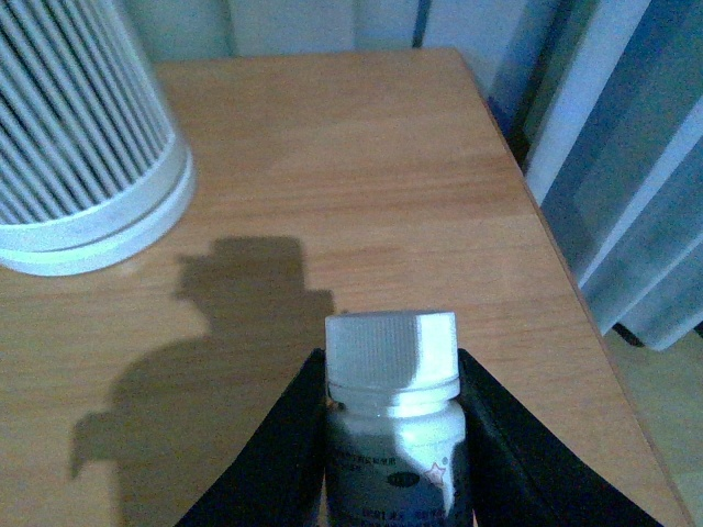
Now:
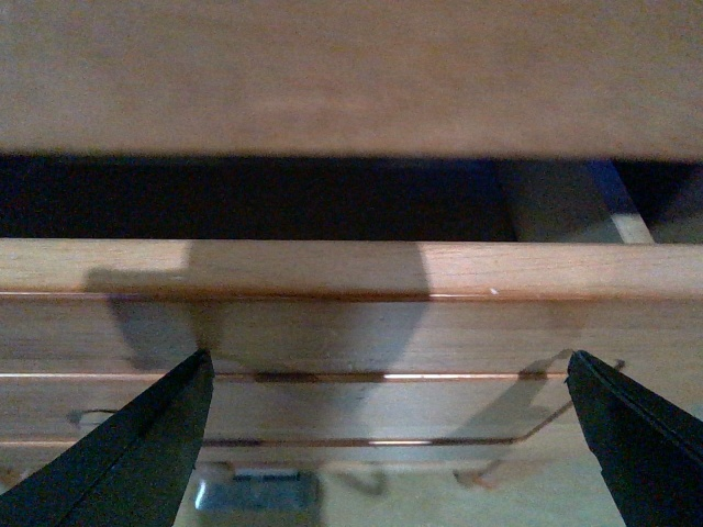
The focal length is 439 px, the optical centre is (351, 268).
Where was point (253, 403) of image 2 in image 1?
out of view
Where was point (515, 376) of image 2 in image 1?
out of view
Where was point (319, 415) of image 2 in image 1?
out of view
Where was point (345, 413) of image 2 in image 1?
out of view
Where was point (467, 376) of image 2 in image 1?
out of view
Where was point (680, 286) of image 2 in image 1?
out of view
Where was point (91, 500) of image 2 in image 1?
on the gripper
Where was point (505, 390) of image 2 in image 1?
out of view
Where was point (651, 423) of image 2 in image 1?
on the gripper
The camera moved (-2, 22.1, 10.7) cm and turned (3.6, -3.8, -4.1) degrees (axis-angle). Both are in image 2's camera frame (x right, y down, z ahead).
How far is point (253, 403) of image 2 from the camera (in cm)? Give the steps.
Match in image 1: out of view, so can't triangulate
Depth ~ 12.6 cm
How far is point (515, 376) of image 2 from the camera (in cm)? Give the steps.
Match in image 1: out of view, so can't triangulate
Depth ~ 11.5 cm
